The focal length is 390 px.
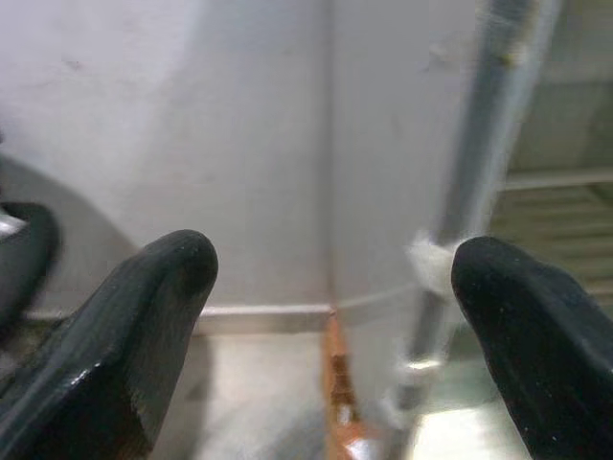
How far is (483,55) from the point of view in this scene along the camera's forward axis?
16.4 centimetres

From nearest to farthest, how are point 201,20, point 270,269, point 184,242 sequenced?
point 184,242
point 201,20
point 270,269

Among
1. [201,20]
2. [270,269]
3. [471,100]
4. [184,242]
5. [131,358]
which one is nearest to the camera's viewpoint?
[131,358]

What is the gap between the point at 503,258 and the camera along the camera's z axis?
3.15 inches

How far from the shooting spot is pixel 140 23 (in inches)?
22.40

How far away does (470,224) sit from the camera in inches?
8.70

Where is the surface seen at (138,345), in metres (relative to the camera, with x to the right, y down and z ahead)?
(-0.027, 0.018, 0.062)

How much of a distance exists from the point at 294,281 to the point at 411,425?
525 mm

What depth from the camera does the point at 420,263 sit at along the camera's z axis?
0.850ft

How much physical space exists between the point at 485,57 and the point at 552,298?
0.135m

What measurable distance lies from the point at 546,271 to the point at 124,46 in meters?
0.673

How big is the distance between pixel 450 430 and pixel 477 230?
17.37 inches

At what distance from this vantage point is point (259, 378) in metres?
0.888

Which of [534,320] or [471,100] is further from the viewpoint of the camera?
[471,100]

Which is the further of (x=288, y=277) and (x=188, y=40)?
(x=288, y=277)

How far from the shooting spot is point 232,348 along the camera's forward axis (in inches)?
37.06

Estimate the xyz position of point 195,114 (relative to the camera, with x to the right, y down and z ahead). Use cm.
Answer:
(-18.6, -19.7, 65.4)

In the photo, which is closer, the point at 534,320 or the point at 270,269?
the point at 534,320

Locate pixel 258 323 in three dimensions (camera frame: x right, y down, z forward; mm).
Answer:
(-118, 222, 946)

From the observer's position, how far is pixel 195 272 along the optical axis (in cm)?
9.1

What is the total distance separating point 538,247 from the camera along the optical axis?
48.6cm

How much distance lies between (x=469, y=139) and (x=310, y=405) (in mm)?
778

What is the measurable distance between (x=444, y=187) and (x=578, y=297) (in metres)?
0.154
